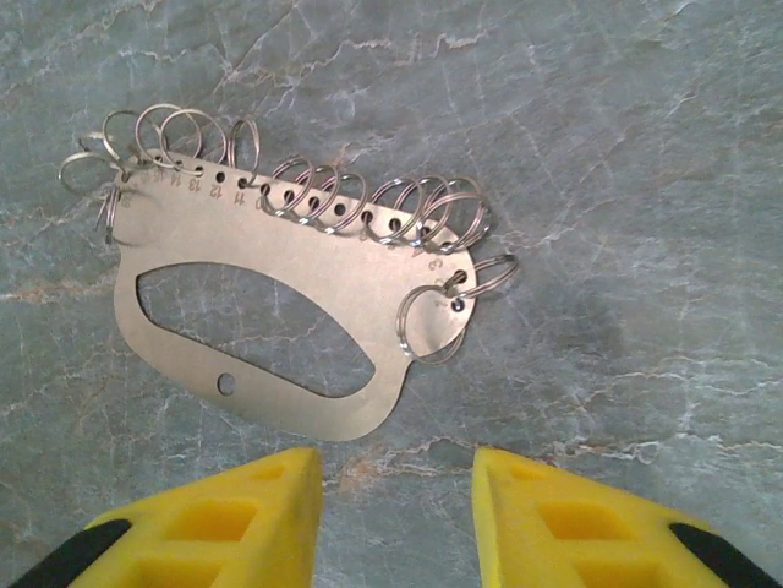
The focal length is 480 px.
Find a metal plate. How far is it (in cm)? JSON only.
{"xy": [175, 219], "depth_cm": 18.1}
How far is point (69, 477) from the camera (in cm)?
19.3
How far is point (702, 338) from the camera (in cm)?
12.5
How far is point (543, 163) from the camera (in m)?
0.140
